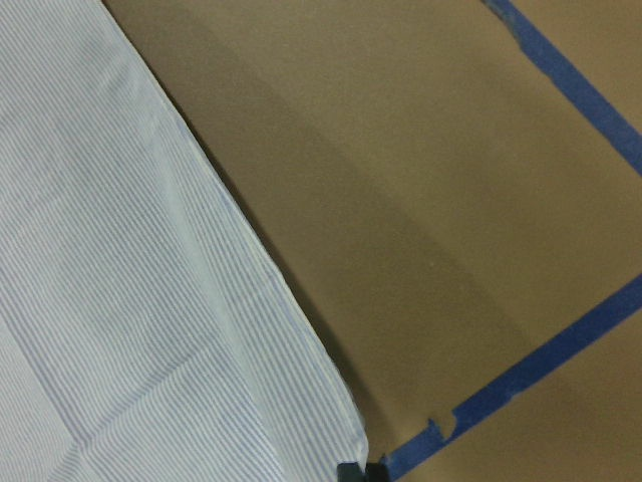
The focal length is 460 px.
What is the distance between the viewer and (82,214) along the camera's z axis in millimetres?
237

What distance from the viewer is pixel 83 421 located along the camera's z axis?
229mm

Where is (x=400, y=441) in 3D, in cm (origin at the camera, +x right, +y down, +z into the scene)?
(3.3, 8.5, 19.6)

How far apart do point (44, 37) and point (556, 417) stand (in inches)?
12.04

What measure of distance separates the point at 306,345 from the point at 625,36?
0.18 metres

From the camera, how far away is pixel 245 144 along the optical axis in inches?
8.57

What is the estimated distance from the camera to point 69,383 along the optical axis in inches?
9.17

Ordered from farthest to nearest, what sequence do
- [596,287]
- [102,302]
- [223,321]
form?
1. [102,302]
2. [223,321]
3. [596,287]

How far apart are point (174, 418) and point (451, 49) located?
0.21m

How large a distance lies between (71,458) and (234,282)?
0.409 ft

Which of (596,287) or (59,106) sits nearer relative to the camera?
(596,287)

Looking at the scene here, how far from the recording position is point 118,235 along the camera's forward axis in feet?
0.76

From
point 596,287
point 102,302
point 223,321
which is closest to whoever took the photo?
point 596,287

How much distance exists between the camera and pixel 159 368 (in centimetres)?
22.2

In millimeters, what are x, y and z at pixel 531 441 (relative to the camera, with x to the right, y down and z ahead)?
(83, 80, 184)

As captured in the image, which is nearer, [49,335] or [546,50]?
[546,50]

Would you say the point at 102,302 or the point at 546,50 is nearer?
the point at 546,50

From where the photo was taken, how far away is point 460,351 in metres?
0.19

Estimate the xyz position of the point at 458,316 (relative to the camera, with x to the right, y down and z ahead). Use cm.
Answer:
(5.6, 3.2, 19.2)

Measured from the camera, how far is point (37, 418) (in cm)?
23.7

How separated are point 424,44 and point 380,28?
2.1 cm

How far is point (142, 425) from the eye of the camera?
222mm

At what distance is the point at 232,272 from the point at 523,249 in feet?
0.41
